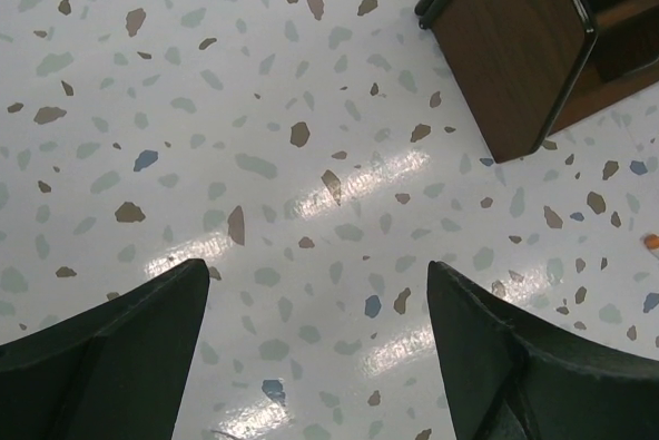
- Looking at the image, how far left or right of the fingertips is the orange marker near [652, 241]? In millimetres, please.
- 257 millimetres to the right.
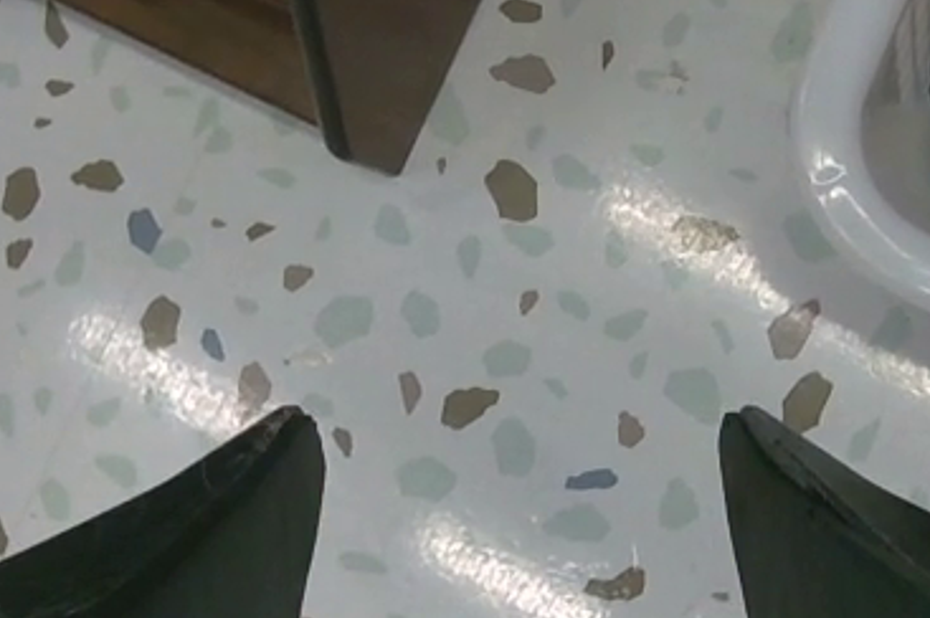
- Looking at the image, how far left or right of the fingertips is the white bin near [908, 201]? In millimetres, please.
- 82 millimetres to the right.
